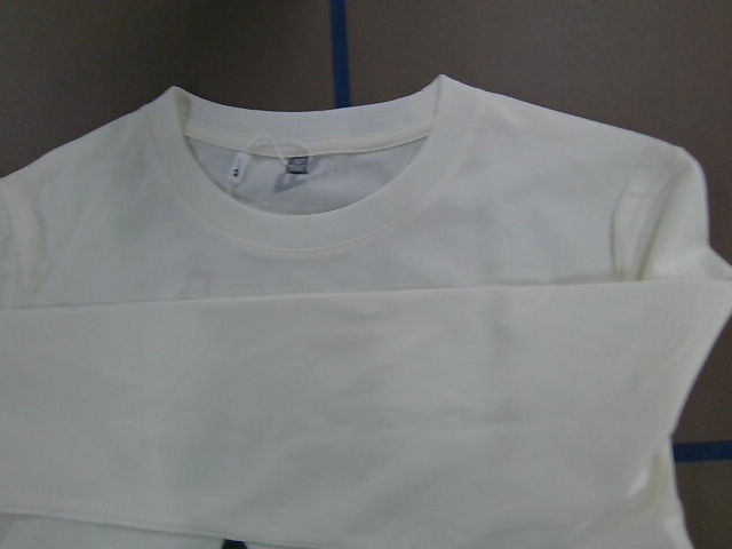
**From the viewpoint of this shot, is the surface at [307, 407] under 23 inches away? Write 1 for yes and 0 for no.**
1

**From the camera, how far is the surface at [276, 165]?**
12.8 inches

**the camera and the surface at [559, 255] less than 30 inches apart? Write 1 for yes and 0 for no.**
1

